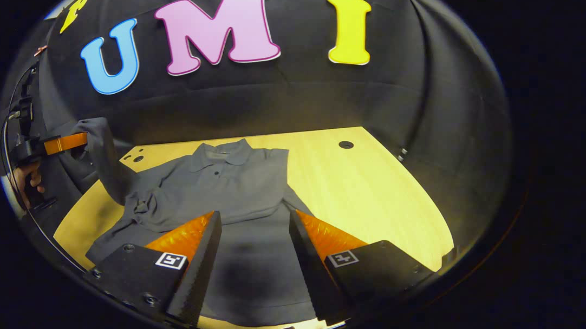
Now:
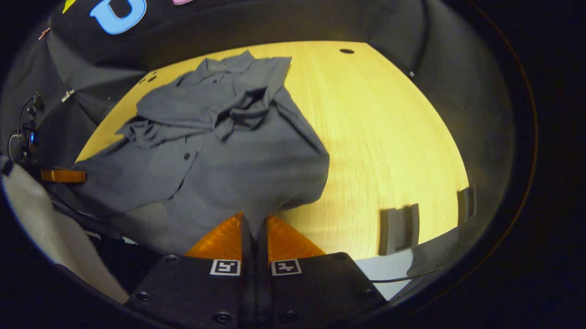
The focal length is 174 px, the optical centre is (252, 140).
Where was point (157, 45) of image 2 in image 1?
[147, 120]
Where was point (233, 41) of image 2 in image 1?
[231, 129]
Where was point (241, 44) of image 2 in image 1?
[239, 133]
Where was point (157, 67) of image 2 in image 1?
[147, 144]
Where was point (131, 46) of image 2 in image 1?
[118, 114]
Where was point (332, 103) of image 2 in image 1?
[347, 224]
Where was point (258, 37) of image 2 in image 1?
[256, 127]
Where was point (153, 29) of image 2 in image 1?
[144, 100]
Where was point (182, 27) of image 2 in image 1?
[175, 106]
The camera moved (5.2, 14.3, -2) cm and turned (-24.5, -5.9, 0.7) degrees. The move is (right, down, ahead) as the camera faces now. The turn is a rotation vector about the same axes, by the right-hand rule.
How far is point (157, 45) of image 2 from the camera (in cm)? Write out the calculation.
In image 1: (147, 120)
Lens distortion: too large to triangulate
Depth ~ 58.6 cm
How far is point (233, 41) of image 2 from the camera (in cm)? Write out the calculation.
In image 1: (231, 129)
Lens distortion: too large to triangulate
Depth ~ 60.8 cm
